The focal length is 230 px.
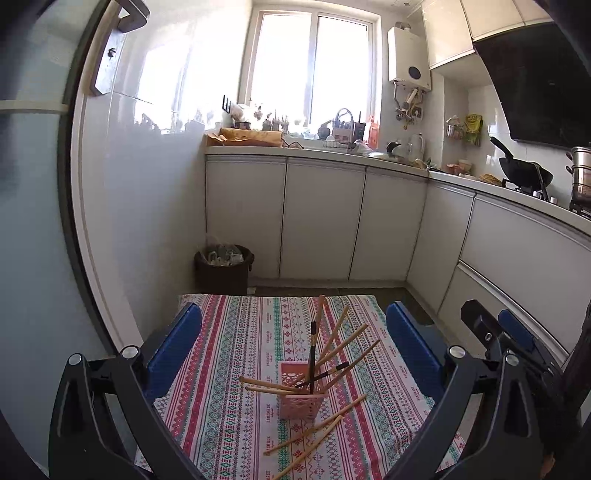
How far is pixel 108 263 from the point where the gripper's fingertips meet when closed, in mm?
293

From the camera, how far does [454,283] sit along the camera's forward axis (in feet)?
2.849

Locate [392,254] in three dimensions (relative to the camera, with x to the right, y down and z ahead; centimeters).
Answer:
(55.8, 7.7, 124.2)

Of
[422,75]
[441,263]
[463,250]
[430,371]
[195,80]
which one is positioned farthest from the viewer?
[422,75]

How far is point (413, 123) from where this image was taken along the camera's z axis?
1.442 m

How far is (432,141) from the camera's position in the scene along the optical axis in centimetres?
134.5

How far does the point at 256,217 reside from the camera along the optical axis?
3.639 feet

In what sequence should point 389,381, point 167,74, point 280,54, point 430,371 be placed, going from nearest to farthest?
point 430,371 → point 389,381 → point 167,74 → point 280,54

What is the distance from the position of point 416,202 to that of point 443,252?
1.061 ft

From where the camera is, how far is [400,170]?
1065 mm

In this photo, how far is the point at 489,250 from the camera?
26.04 inches

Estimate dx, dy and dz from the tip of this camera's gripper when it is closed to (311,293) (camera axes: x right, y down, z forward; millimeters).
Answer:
(83, 249, 1100)

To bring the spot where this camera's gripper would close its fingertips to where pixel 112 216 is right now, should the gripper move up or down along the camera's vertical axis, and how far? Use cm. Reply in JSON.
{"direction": "up", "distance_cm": 8.9}

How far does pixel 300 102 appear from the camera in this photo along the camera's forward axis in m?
1.514

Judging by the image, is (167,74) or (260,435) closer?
(260,435)

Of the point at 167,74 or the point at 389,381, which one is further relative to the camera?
the point at 167,74

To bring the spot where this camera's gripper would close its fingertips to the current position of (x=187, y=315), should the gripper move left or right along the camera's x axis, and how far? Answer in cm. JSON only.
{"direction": "left", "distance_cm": 5.0}

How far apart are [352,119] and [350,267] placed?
1.029 metres

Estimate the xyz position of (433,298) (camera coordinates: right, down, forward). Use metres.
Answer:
(0.728, 0.300, 1.026)

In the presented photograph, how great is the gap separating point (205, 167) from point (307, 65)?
3.998ft

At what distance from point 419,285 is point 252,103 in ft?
5.548

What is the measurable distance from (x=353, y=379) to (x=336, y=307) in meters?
0.259

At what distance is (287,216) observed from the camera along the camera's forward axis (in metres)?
1.118

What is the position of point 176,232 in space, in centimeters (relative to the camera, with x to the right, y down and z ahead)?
(-43.5, -3.4, 74.5)

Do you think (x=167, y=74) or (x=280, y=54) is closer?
(x=167, y=74)

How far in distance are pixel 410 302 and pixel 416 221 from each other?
0.480 metres

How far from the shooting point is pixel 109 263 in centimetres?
24.7
